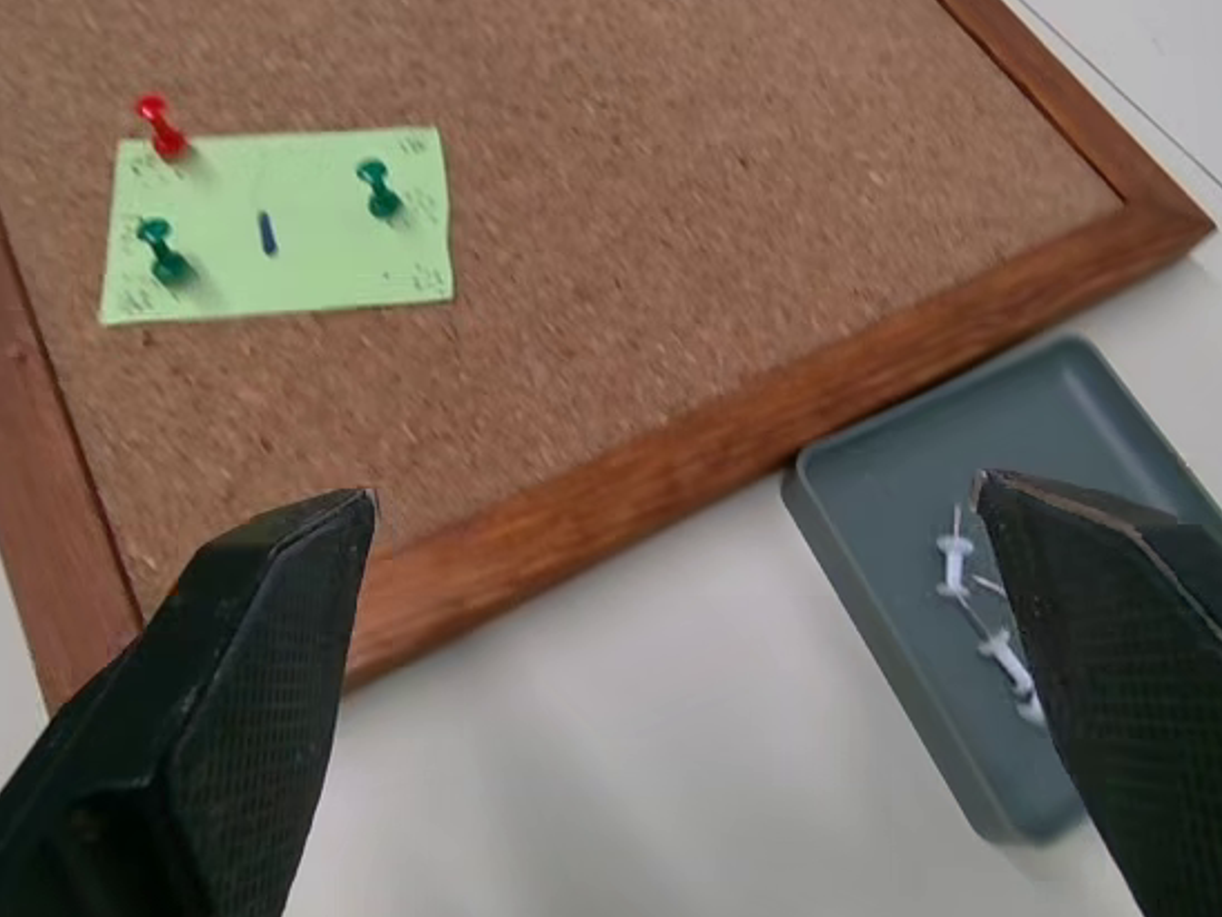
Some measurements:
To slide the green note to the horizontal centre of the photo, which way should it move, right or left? right
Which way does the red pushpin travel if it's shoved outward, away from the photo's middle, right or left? left
